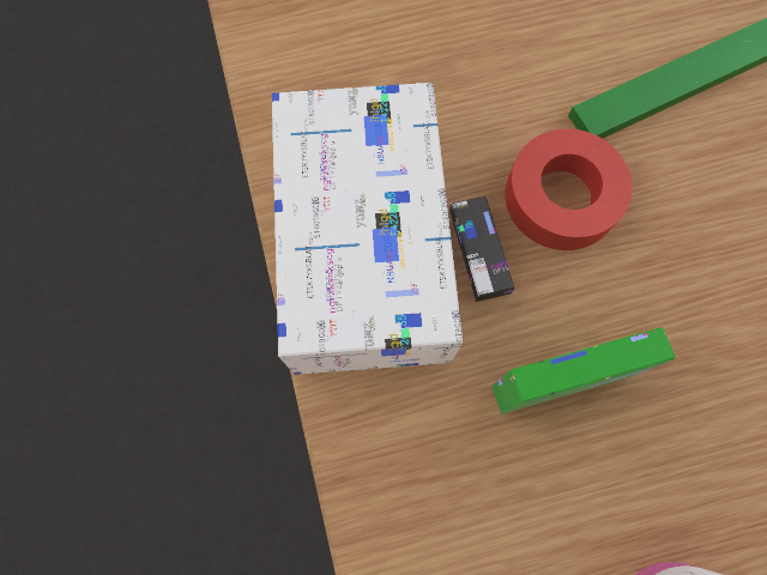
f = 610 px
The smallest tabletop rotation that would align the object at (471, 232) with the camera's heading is 12°.
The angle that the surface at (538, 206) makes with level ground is 0°.
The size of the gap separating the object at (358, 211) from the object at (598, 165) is 3.9 cm.
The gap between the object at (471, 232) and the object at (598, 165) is 1.2 cm.
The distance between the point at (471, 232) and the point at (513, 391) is 9.2 cm.
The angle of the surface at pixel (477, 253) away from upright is 90°.
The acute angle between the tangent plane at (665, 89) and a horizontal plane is 0°.
